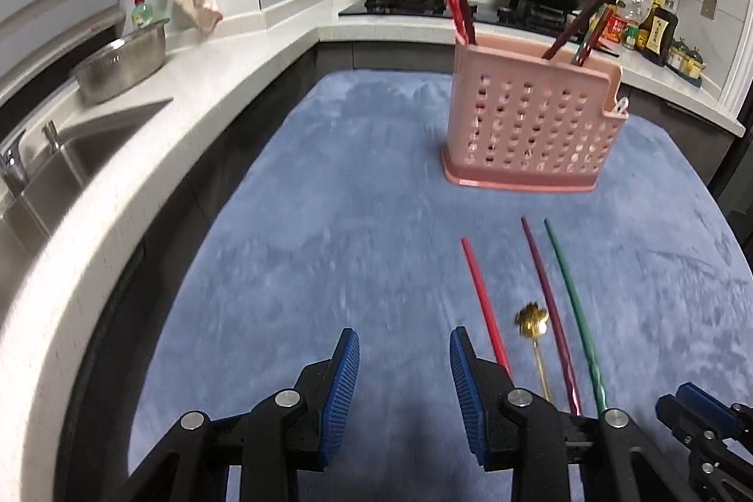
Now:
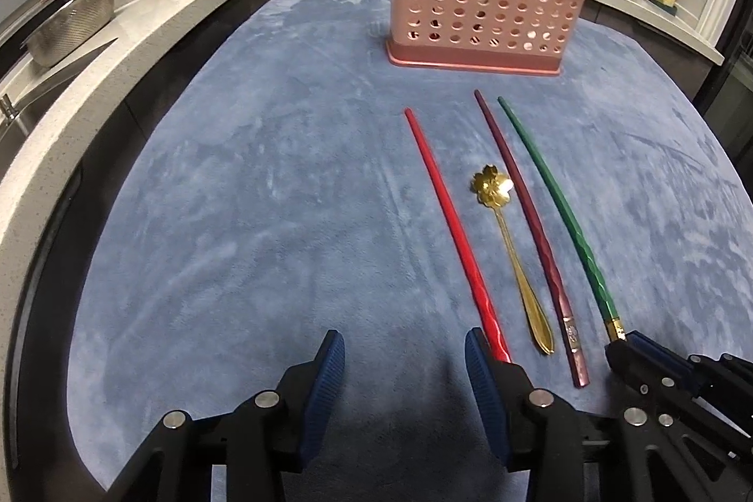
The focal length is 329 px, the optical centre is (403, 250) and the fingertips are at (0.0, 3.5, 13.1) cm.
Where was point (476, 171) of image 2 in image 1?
[520, 307]
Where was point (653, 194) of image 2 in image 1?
[666, 311]
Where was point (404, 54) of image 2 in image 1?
[460, 173]
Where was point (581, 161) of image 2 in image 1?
[607, 287]
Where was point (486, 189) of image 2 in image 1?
[527, 324]
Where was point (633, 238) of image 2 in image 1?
[643, 356]
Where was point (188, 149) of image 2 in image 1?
[258, 249]
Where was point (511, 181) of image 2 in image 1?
[548, 312]
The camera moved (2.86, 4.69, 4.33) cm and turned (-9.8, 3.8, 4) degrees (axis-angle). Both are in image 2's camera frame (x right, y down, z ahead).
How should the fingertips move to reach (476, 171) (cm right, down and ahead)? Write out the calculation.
In image 1: (520, 307)
Lens distortion: too large to triangulate
Depth ~ 21.4 cm
Right of the camera ~ 5.0 cm
Down from the camera ~ -5.3 cm
From the fingertips = (right, down, depth) - fingertips = (5.0, -5.3, 21.4) - (0.0, 3.5, 13.1) = (5.0, -8.8, 8.3) cm
Between the fingers? no
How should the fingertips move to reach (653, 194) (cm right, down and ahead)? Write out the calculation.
In image 1: (666, 311)
Lens distortion: too large to triangulate
Depth ~ 21.9 cm
Right of the camera ~ 21.4 cm
Down from the camera ~ -4.8 cm
From the fingertips = (right, down, depth) - fingertips = (21.4, -4.8, 21.9) - (0.0, 3.5, 13.1) = (21.4, -8.3, 8.8) cm
Between the fingers? no
